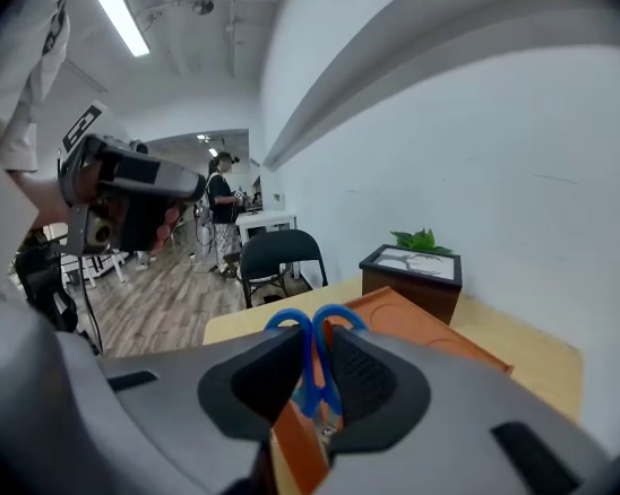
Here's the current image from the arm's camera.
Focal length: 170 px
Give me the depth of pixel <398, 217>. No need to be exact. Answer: 0.55m
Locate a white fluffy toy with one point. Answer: Can't see any white fluffy toy
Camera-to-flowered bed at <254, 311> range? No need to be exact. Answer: Flowered bed not visible
